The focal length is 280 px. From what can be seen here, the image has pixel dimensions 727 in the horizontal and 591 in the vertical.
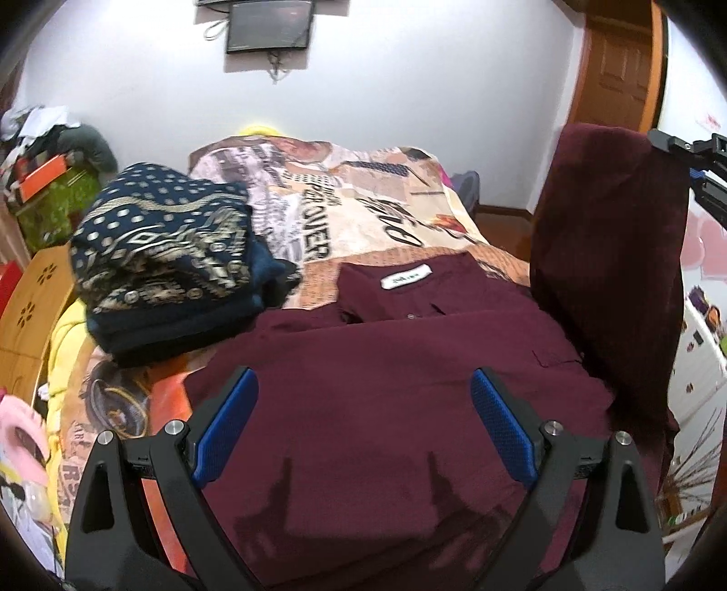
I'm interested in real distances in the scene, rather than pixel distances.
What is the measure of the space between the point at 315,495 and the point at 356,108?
5.077 ft

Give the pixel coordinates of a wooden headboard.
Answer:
(32, 313)

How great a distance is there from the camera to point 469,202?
146.1 cm

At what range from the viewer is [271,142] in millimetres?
654

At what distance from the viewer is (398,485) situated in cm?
15.4

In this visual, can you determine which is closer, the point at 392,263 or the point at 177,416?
the point at 177,416

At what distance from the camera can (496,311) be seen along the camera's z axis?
0.946ft

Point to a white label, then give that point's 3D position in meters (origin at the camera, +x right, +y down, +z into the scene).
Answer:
[406,282], at (0.052, -0.014, 0.343)

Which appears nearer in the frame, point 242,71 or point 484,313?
point 484,313

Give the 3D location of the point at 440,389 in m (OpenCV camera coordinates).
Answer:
(0.066, 0.083, 0.226)

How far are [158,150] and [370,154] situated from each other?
3.900 feet

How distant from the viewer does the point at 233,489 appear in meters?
0.14

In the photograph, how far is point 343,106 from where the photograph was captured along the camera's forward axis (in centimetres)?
120.8

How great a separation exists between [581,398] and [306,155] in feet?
2.55

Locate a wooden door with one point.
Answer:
(613, 68)

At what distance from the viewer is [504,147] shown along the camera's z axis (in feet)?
5.21

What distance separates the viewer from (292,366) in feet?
0.78

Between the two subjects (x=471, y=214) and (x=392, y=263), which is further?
(x=471, y=214)

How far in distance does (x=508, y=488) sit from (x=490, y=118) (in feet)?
6.36

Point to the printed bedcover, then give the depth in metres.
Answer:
(363, 204), 0.477 metres

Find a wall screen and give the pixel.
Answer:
(270, 27)

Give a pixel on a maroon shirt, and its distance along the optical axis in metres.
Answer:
[386,409], 0.206 metres

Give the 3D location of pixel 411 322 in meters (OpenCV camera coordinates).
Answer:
(0.047, 0.028, 0.274)
